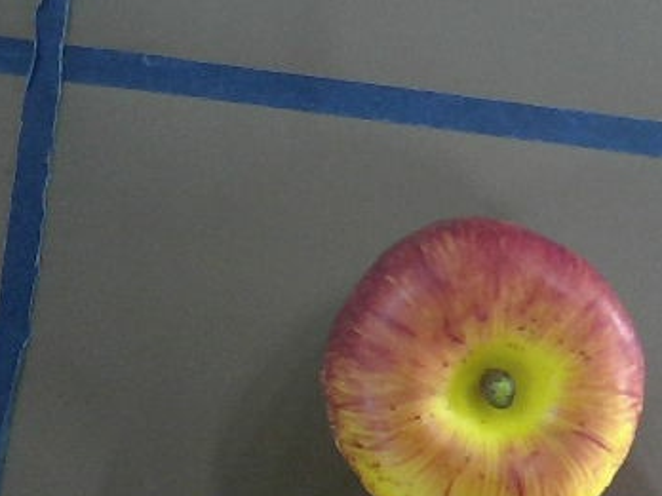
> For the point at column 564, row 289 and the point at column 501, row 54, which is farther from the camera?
The point at column 501, row 54.
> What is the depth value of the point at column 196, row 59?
Looks like 243 mm.
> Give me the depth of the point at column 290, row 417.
That's 237 mm.
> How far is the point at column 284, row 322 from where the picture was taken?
239 mm or so.
